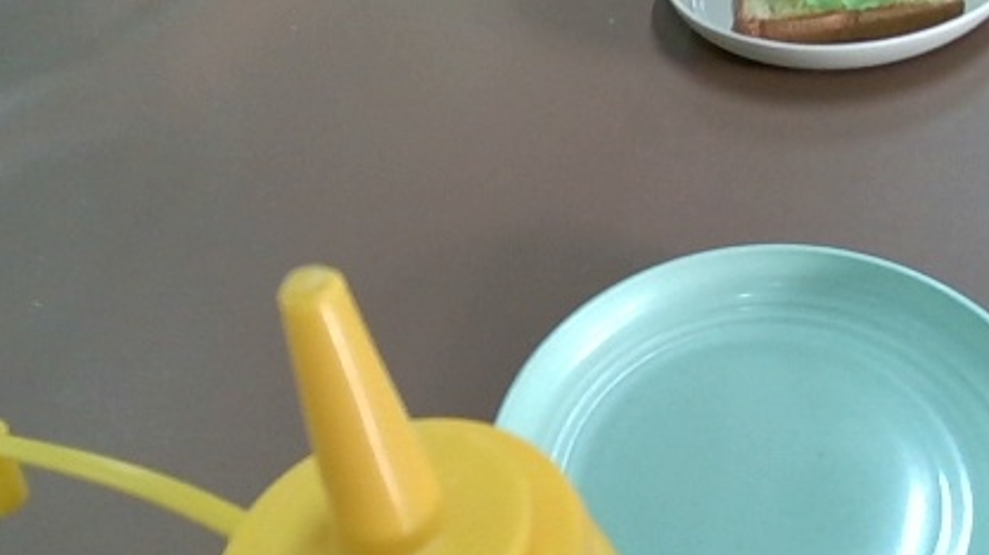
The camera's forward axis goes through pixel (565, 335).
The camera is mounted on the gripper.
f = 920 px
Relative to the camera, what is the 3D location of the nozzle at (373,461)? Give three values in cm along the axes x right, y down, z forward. (-2.0, 1.3, 9.4)
